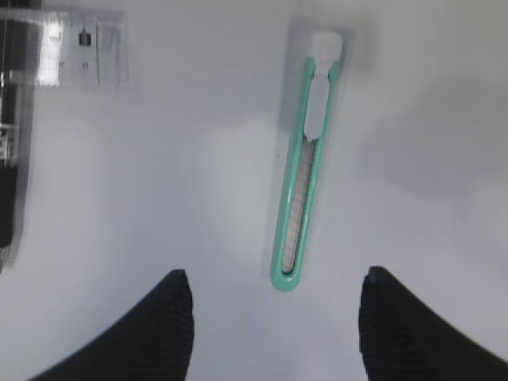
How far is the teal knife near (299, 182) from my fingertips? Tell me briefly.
Close to 9.9 cm.
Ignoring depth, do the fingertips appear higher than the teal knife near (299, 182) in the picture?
No.
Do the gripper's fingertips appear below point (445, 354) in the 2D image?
No.
